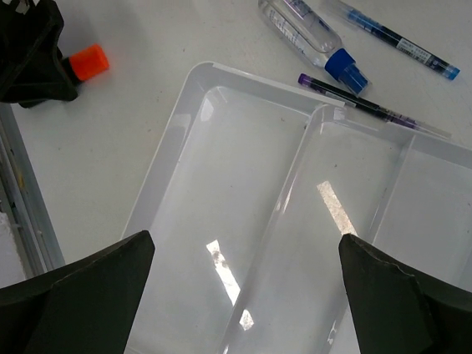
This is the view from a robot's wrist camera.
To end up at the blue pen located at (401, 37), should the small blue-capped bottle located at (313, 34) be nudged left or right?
right
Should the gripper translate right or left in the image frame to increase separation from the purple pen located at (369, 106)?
left
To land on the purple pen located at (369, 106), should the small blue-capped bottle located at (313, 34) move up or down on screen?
down
